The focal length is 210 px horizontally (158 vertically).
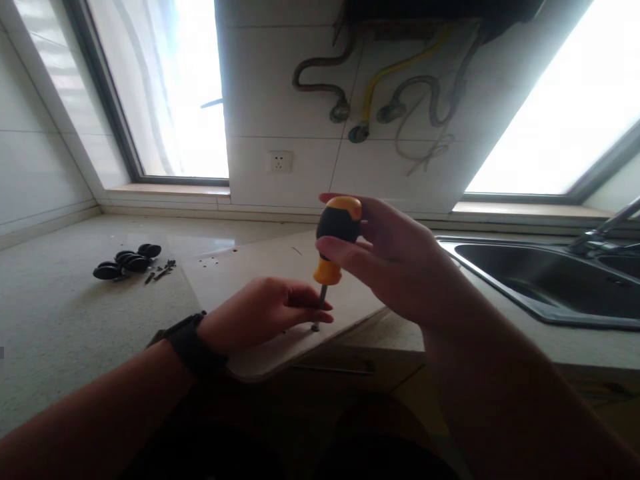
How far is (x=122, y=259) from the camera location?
1.306 feet

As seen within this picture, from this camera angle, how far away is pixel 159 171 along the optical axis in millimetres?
878

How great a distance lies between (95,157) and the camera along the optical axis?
2.173ft

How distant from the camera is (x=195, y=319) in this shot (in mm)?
177

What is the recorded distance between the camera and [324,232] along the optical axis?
0.582 ft

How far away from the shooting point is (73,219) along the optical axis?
1.929 feet

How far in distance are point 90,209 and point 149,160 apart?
15.57 inches

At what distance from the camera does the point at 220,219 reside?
0.762 metres

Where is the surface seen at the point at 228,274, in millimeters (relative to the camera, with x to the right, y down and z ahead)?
(-158, 81, 341)

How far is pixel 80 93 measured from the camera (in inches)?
21.63

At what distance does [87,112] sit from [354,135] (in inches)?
38.80

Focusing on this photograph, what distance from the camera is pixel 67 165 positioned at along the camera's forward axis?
53.0 centimetres

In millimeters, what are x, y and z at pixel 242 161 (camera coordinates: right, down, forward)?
(-250, -342, 634)

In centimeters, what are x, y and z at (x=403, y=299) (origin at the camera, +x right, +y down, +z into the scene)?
(5.0, 5.0, 15.0)

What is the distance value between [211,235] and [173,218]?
0.905 ft

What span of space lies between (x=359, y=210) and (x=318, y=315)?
0.154 m

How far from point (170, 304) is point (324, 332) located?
30.6 cm

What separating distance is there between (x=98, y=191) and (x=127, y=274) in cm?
60.2
